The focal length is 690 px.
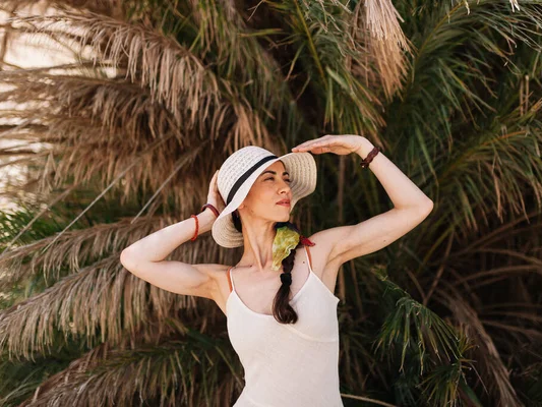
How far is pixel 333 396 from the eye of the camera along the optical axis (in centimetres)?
257

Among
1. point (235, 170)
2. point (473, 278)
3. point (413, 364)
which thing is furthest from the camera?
point (473, 278)

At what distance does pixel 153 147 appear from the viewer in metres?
4.08

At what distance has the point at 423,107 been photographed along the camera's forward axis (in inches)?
160

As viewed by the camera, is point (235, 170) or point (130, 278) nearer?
point (235, 170)

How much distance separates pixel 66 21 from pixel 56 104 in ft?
1.74

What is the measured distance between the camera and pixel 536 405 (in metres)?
3.55

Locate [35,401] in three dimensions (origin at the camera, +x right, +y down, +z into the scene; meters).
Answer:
(-1.26, 1.06, 3.70)

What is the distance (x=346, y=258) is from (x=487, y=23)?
152 centimetres

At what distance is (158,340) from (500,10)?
2.70 meters

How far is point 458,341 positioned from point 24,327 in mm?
2311

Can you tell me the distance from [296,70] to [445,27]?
1216 mm

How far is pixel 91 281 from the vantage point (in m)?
3.82

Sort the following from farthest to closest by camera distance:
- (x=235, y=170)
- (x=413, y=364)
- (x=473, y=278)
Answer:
(x=473, y=278)
(x=413, y=364)
(x=235, y=170)

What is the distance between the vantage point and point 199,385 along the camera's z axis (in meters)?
4.09

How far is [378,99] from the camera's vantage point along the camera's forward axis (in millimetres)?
3970

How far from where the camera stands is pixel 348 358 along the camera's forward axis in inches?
152

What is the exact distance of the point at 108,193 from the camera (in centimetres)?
472

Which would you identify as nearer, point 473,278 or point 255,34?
point 255,34

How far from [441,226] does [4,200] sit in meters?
3.04

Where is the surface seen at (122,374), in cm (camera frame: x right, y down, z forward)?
(-82, 94, 380)

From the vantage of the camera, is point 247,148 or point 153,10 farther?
point 153,10

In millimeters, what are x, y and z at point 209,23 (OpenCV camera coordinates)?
(-347, -1020, 3917)
